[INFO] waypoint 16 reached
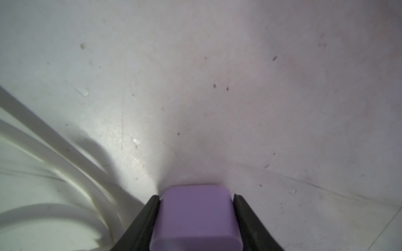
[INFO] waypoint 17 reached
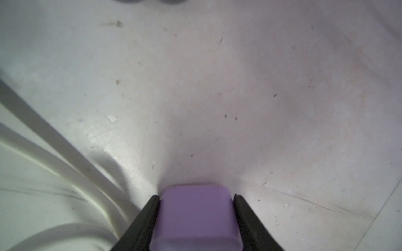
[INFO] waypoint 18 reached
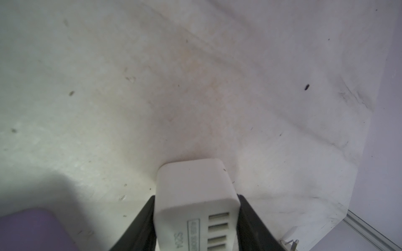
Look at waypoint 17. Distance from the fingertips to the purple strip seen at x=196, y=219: 0.8 inches.
